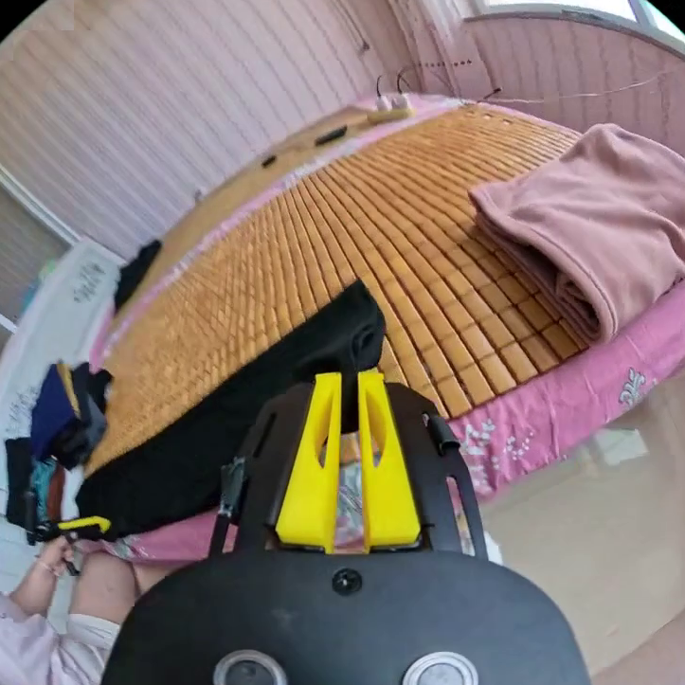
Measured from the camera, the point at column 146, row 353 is 703 millimetres away.
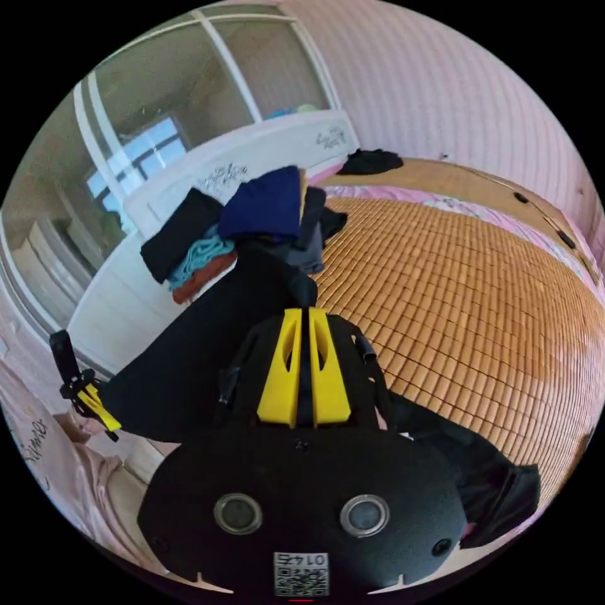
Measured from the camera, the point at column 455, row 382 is 224 millimetres away.
